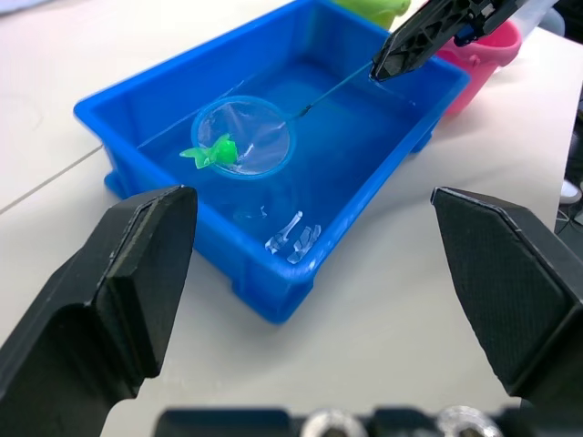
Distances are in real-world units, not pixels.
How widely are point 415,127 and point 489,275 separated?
19.8 centimetres

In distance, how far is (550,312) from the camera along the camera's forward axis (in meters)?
0.058

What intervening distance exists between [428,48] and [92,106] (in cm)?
23.0

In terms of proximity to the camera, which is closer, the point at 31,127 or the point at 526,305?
the point at 526,305

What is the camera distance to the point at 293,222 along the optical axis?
0.285 metres

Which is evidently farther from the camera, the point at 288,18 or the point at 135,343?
the point at 288,18

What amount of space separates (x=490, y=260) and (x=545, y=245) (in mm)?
11

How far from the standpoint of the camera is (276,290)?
21.7 centimetres

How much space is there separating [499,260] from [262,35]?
332 mm

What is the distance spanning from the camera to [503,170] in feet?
1.310

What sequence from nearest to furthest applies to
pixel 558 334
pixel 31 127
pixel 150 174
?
pixel 558 334 < pixel 150 174 < pixel 31 127

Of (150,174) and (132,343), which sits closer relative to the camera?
(132,343)

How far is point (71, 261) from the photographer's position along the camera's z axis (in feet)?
0.198

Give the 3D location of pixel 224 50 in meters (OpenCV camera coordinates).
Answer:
(-0.057, -0.144, 0.305)

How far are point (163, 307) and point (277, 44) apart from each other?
353mm

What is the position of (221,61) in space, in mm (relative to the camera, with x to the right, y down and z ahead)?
(-60, -136, 307)

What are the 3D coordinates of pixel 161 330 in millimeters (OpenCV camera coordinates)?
(-25, 22, 70)

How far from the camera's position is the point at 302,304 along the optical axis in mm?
259

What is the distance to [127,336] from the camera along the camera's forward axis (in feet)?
0.202

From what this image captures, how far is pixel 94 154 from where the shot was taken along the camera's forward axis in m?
0.306

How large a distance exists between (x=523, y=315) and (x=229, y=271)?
204 mm

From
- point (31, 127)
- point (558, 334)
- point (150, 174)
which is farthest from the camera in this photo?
point (31, 127)

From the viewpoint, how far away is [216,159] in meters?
0.274
